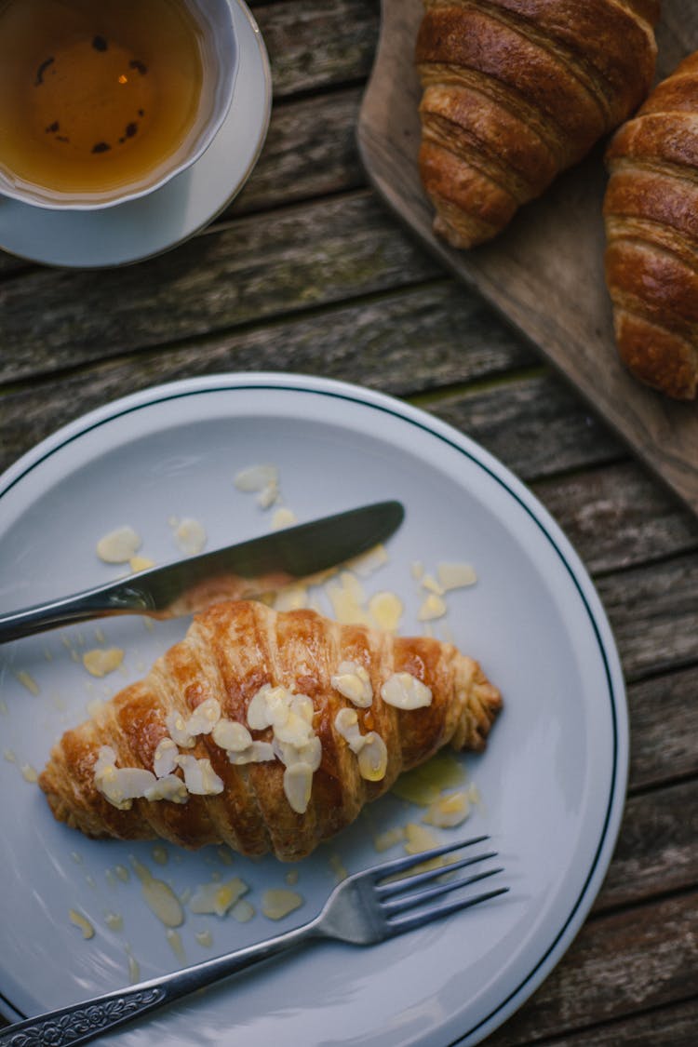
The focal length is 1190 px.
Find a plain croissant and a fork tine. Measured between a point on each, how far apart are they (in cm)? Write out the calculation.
Plain croissant: pixel (266, 733), depth ~ 39.1 cm
Fork tine: pixel (438, 912), depth ~ 42.2 cm
Difference in the image plane ~ 9.1 cm
Depth difference = 42.2 - 39.1 = 3.1 cm
Distance = sqrt(difference in the image plane**2 + depth difference**2) = sqrt(9.1**2 + 3.1**2) = 9.6 cm
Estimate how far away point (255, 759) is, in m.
0.391
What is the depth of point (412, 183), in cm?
43.7
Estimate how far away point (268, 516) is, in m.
0.436
